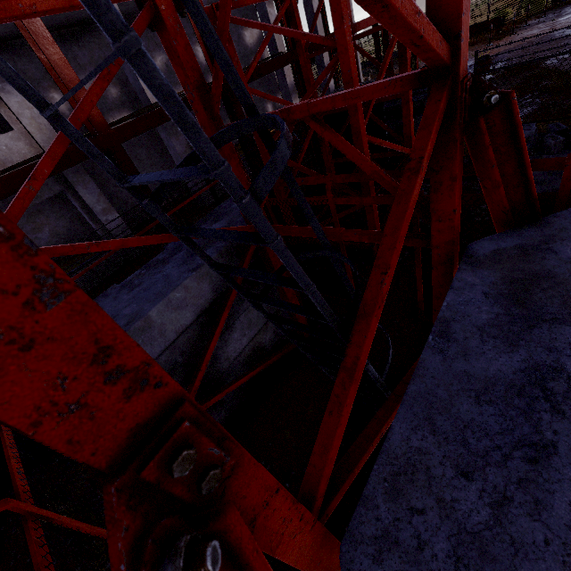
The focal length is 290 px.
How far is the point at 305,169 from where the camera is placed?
6.12 metres

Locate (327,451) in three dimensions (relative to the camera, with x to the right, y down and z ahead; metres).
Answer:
(0.19, 0.76, 1.31)

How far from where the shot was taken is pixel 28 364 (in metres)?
0.38

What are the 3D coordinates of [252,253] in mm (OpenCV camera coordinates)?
(-454, -429, 3871)

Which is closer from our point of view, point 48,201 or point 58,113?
point 58,113

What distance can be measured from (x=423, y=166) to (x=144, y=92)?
40.0 feet

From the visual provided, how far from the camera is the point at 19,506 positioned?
1912mm

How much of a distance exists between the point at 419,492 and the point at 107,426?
136 cm

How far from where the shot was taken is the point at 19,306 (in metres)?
0.37

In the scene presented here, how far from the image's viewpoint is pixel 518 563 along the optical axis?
102 cm

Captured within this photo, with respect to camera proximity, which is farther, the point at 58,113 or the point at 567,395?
the point at 567,395

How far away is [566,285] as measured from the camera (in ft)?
5.78

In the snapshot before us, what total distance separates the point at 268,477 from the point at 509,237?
95.9 inches

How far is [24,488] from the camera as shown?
2172 mm

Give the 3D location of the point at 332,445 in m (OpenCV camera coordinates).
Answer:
(0.22, 0.74, 1.31)

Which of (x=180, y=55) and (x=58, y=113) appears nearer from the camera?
(x=58, y=113)

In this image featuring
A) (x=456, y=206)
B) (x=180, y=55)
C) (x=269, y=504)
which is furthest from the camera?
(x=180, y=55)

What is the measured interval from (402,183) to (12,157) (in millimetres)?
11055

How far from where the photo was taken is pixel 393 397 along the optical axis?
2143 mm

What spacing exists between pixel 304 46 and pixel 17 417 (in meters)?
8.59

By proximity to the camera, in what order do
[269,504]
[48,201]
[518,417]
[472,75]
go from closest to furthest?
1. [269,504]
2. [518,417]
3. [472,75]
4. [48,201]

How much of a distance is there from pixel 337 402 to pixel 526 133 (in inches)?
264

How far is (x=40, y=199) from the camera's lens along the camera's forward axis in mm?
8703
